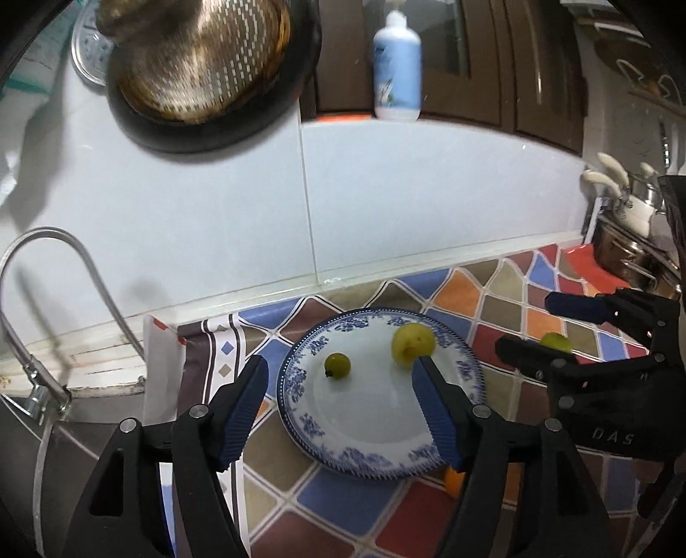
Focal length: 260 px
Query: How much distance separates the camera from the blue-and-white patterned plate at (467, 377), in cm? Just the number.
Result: 24.7
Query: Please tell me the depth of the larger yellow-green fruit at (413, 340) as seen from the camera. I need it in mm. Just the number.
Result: 253
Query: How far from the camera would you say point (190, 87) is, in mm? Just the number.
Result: 145
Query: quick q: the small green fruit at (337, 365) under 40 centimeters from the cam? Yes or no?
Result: Yes
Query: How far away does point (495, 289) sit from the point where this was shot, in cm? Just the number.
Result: 37.7
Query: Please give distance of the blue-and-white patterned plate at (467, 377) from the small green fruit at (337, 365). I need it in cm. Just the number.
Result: 14.1
